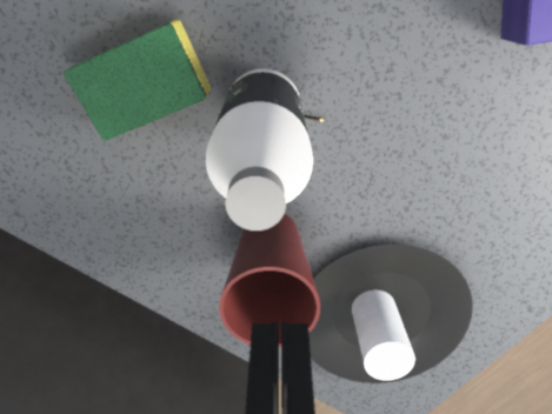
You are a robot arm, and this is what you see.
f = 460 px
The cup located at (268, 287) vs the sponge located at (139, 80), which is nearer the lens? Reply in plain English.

I'd say the sponge.

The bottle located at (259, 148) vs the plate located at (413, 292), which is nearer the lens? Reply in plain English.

I'd say the bottle.

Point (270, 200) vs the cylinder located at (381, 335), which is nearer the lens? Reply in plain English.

I'd say point (270, 200).

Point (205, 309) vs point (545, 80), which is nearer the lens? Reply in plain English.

I'd say point (545, 80).

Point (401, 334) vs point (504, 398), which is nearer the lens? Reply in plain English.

I'd say point (401, 334).

